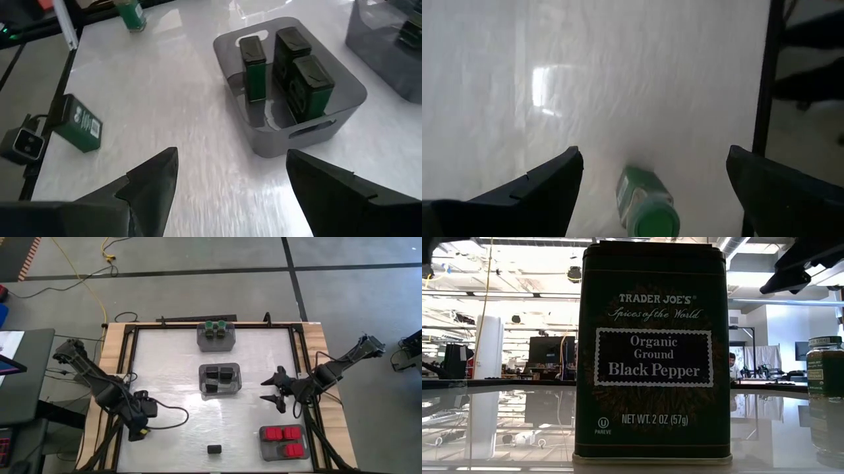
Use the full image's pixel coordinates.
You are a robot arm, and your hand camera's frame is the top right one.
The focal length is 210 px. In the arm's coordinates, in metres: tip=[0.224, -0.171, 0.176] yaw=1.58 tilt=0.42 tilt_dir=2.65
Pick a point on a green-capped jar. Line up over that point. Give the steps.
Green-capped jar: pixel (645, 210)
Spot straight below the gripper: (614, 138)
Gap right in the image: about 0.016 m
Gap up in the image: about -0.058 m
Image right, in the arm's axes = (cos(yaw), sin(yaw)) = (cos(1.58), sin(1.58)) = (-0.009, 1.000)
Image up, in the arm's axes = (-sin(yaw), cos(yaw)) = (-1.000, -0.009)
Move = gap right * image right + gap up * image up = 0.016 * (-0.009, 1.000) + (-0.058) * (-1.000, -0.009) = (0.058, 0.017) m
New position = tip + move = (0.224, -0.171) + (0.058, 0.017) = (0.282, -0.154) m
Distance to move = sqrt(0.058^2 + 0.017^2) = 0.060 m
Lined up already (within 0.02 m)? 0.060 >= 0.02, so no
